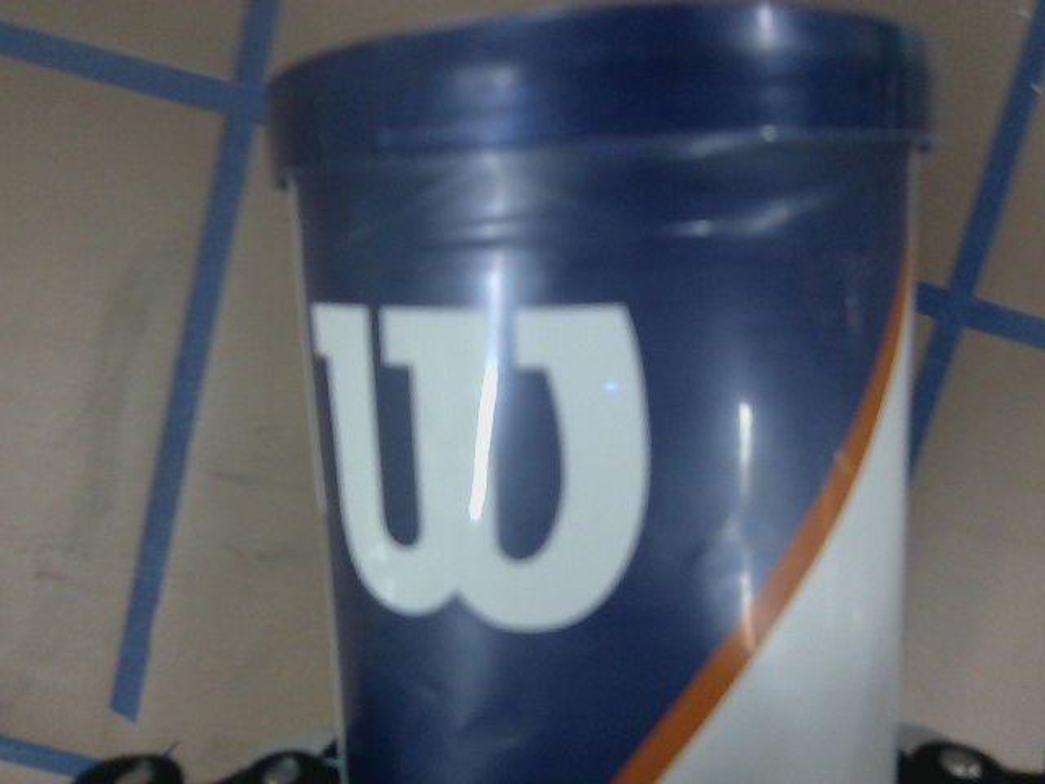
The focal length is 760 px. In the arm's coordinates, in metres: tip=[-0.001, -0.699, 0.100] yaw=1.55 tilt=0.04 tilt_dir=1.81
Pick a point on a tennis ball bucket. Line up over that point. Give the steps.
Tennis ball bucket: at (604, 237)
Where the gripper would land: (582, 667)
Error right in the picture ≈ -0.001 m
Error up in the picture ≈ 0.084 m
Picture right, in the arm's axes = (cos(yaw), sin(yaw)) = (cos(1.55), sin(1.55)) = (0.021, 1.000)
Picture up, in the arm's axes = (-sin(yaw), cos(yaw)) = (-1.000, 0.021)
Move = error right × picture right + error up × picture up = -0.001 × (0.021, 1.000) + 0.084 × (-1.000, 0.021) = (-0.084, 0.001) m
New position = tip + move = (-0.001, -0.699) + (-0.084, 0.001) = (-0.085, -0.698) m
Distance to move = √((-0.084)² + 0.001²) = 0.084 m
Lined up already (within 0.02 m)? 0.084 ≥ 0.02, so no
